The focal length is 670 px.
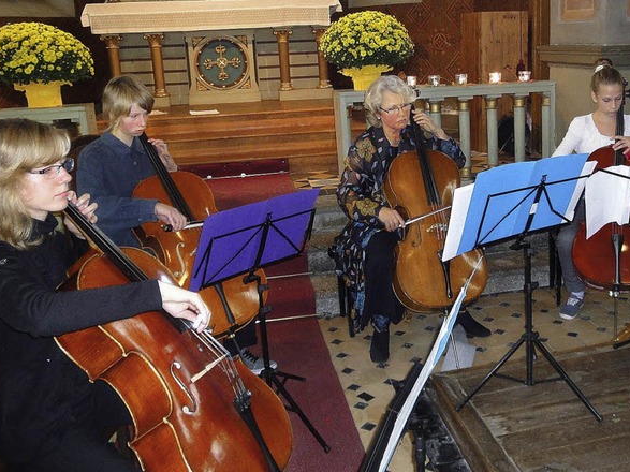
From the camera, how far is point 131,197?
306cm

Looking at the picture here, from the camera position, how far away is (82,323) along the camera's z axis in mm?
1599

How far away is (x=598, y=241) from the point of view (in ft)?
11.0

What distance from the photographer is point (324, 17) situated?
24.2ft

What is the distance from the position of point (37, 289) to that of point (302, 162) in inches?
188

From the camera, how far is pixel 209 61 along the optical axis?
321 inches

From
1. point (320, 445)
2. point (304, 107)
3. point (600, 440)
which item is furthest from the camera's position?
point (304, 107)

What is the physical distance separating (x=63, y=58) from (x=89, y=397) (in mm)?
3131

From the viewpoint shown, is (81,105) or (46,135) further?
(81,105)

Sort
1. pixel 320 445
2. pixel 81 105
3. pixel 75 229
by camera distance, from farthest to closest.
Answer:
pixel 81 105
pixel 320 445
pixel 75 229

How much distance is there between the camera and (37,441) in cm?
176

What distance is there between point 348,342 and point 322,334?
7.9 inches

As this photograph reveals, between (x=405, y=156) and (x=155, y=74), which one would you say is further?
(x=155, y=74)

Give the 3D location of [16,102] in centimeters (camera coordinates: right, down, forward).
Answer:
(-335, -150, 753)

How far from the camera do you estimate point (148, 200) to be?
9.38ft

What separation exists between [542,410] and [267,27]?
6761mm

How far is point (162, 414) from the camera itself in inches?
69.7

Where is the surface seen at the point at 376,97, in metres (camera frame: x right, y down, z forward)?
(0.32, -0.72, 3.48)

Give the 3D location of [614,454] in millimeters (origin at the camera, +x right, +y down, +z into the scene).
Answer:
(756, 551, 1705)

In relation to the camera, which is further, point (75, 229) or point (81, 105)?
point (81, 105)

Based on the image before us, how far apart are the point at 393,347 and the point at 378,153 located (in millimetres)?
1062

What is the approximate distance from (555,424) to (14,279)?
1.50 meters

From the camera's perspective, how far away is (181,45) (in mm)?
8285
